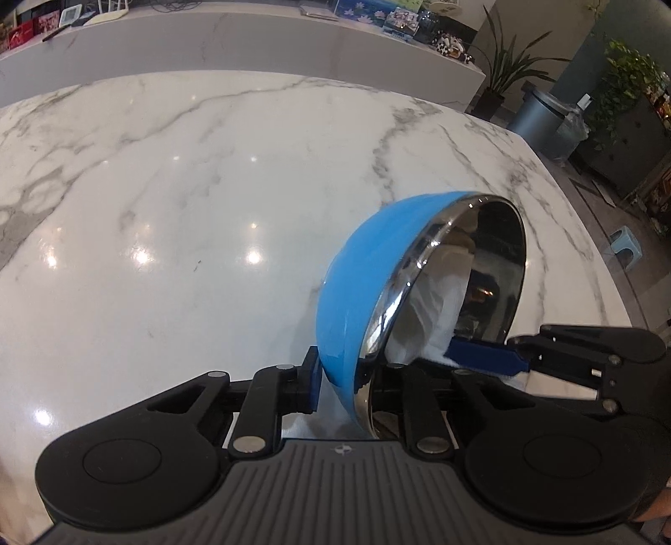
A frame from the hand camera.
which one is more distant the spot at x=552, y=364 or the spot at x=206, y=92
spot at x=206, y=92
the depth at the spot at x=164, y=324? Use cm. Leave out the unit.
16.5
Find how much deeper the spot at x=551, y=331 is than the spot at x=495, y=442 in this image. Use cm. Leave out the unit.
10.0
Can you tell how far the spot at x=248, y=172 is from the camera? Use cm. Leave out the unit.
24.5
Quick one: depth of the spot at x=315, y=99? Use cm. Leave out the unit.
34.2
Please give distance of the spot at x=248, y=172 from the spot at x=164, y=324. Use cm. Leave out the unit.
14.4
how far is it the spot at x=551, y=331 to the spot at x=315, y=99
Use cm. Leave out the unit.
35.3
